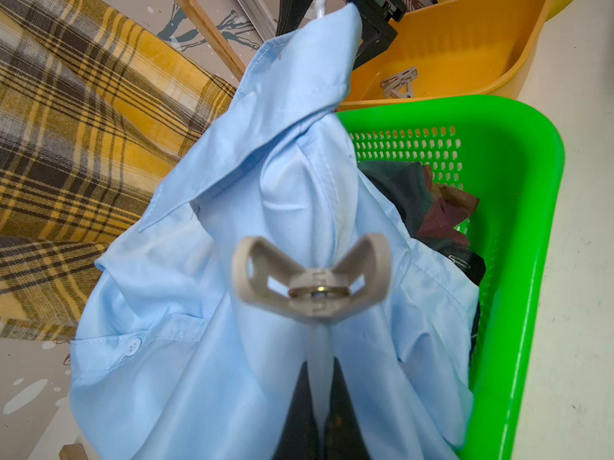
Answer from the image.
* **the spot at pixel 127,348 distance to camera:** 19.6 centimetres
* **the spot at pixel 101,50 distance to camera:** 34.5 centimetres
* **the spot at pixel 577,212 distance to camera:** 20.6 centimetres
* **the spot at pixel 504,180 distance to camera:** 19.8 centimetres
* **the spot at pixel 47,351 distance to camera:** 51.6 centimetres
